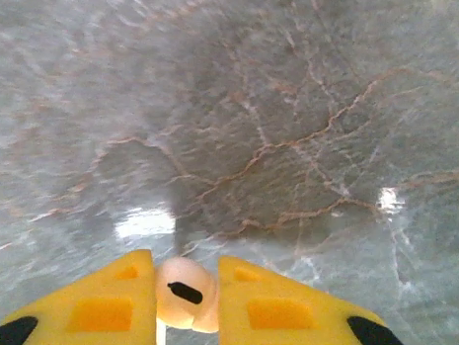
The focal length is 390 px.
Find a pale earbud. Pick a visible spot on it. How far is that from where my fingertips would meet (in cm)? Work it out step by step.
Where the fingertips would meet: pixel (192, 274), depth ~ 9.3 cm
Pale earbud: pixel (188, 298), depth ~ 9.1 cm
Ahead = object depth - fingertip depth = 9.1 - 9.3 = -0.2 cm
Right of the fingertips ~ -0.1 cm
Down from the fingertips ~ 0.4 cm
Total distance = sqrt(ahead**2 + right**2 + down**2) = sqrt((-0.2)**2 + (-0.1)**2 + 0.4**2) = 0.5 cm
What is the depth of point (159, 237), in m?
0.111
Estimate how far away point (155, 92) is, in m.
0.097
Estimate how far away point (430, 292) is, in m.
0.097
